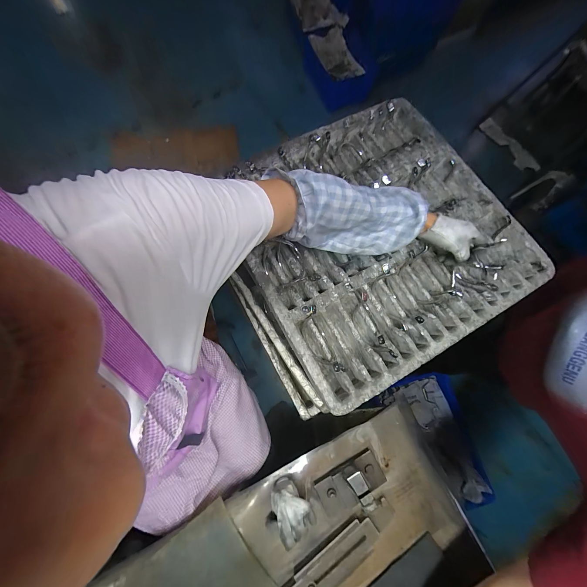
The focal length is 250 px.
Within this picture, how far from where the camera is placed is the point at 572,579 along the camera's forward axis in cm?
31.3

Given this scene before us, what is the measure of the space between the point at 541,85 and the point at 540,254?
225.2 cm

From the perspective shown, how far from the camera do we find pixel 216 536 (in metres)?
0.479

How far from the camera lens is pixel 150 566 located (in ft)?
1.532

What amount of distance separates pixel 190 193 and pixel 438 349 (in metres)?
0.458

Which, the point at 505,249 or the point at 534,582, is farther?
the point at 505,249

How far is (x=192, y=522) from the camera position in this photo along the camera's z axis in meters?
0.484

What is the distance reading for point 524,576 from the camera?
0.344 metres

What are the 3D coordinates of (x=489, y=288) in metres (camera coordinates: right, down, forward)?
(0.385, -0.010, 0.486)

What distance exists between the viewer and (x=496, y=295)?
1.573 feet

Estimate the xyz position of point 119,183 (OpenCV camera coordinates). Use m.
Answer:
(-0.123, -0.078, 0.175)

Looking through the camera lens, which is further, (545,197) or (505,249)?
(545,197)

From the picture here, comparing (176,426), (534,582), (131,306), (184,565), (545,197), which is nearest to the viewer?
(131,306)

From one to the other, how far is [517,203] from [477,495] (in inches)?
61.33

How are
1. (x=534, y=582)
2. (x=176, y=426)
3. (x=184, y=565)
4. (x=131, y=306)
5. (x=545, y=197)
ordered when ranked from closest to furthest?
(x=131, y=306) → (x=176, y=426) → (x=534, y=582) → (x=184, y=565) → (x=545, y=197)

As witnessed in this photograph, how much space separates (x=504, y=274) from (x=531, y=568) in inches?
18.07

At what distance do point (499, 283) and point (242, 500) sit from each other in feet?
2.214

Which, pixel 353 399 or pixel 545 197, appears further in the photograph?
pixel 545 197

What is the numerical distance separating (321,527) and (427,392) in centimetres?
88.1

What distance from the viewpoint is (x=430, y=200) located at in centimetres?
58.7

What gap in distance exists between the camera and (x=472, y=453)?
1050mm

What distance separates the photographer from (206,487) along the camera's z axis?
549 millimetres

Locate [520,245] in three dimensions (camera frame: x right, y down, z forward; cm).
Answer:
(48.5, -10.3, 52.9)
